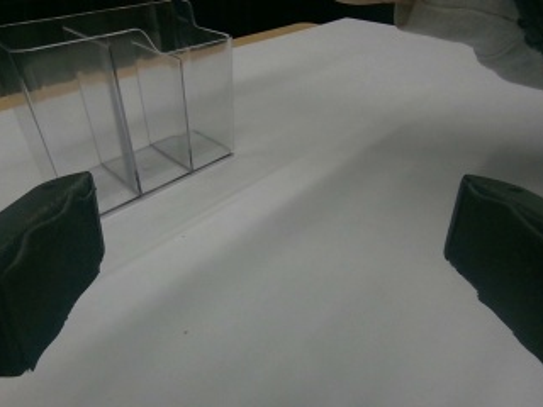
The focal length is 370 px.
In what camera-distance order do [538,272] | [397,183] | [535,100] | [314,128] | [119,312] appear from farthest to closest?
[535,100]
[314,128]
[397,183]
[119,312]
[538,272]

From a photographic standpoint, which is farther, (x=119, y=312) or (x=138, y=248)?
(x=138, y=248)

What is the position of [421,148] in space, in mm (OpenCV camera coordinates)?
(123, -45, 311)

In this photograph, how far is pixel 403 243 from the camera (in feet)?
0.697

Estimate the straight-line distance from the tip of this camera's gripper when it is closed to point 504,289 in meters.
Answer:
0.062

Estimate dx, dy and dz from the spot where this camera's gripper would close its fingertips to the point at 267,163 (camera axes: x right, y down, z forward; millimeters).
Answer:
(-1, -25, 171)

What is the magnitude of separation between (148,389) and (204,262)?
2.74 inches

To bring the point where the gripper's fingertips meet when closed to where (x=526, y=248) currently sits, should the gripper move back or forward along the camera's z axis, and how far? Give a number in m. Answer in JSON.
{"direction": "back", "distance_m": 0.036}

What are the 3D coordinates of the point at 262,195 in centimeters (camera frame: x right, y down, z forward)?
(-0.7, -0.5, 24.5)

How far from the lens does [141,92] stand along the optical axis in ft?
0.665

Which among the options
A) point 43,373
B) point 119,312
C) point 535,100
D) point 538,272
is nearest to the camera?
point 538,272

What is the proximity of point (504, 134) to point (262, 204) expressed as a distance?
242 mm

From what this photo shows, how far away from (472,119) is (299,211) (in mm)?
234

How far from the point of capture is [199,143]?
25.2 centimetres

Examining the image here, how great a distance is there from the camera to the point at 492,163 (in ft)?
0.961

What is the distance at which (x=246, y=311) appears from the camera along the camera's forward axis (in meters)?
0.169

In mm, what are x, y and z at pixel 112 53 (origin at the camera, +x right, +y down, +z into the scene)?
(-81, -76, 182)

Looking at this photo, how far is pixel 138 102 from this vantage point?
20.4 cm

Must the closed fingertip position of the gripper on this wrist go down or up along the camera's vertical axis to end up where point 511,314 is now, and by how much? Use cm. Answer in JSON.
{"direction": "down", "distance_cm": 2.7}

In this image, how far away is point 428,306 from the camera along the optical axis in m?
0.177

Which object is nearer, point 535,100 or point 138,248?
point 138,248

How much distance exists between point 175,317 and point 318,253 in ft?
0.270

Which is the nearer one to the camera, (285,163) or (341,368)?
(341,368)

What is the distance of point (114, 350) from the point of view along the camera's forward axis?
0.149 m

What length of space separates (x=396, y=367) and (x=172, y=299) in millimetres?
101

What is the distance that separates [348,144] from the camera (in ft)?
1.017

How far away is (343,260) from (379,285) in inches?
0.89
